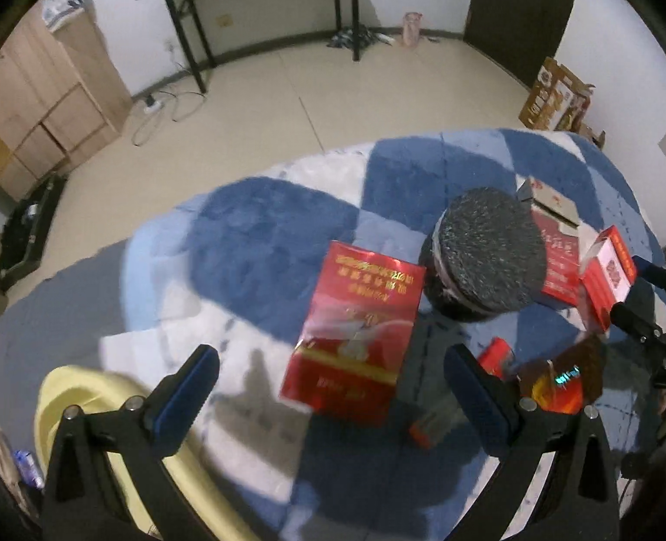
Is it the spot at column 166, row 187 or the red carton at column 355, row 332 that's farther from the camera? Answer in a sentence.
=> The spot at column 166, row 187 is further.
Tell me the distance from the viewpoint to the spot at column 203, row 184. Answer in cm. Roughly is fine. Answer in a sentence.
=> That's 75 centimetres.
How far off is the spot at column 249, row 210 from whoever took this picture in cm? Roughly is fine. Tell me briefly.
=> Around 17 centimetres.
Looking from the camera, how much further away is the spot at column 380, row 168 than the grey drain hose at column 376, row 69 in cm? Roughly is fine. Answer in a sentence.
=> I don't see a grey drain hose.
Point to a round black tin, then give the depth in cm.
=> column 484, row 258, 11 centimetres
